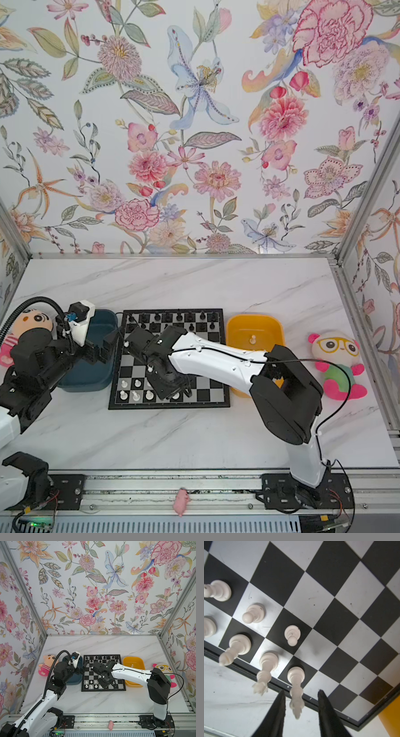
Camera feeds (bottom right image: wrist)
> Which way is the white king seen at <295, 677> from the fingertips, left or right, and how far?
left by 0.2 in
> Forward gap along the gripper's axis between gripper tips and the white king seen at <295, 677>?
1.0 in
